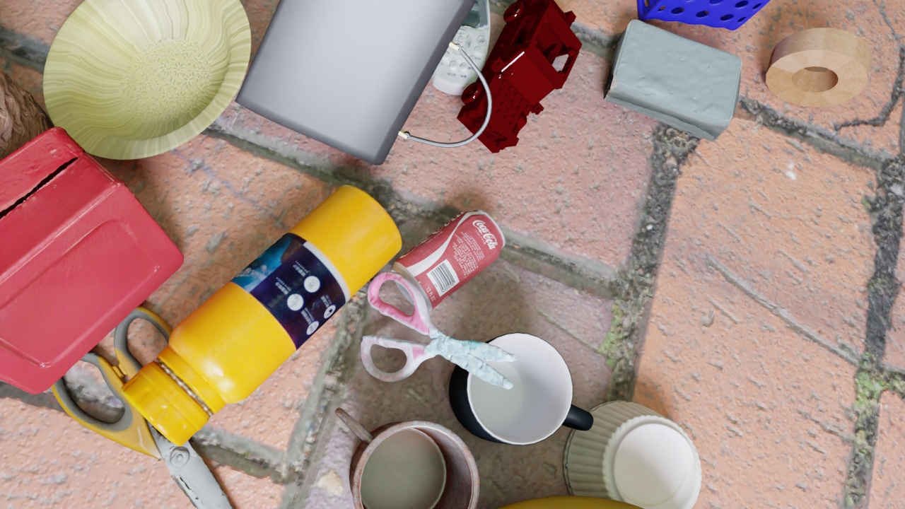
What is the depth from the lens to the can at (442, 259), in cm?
57.7
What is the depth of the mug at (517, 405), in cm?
53.9
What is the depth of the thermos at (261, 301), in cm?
51.9
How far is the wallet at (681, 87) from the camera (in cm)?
66.8
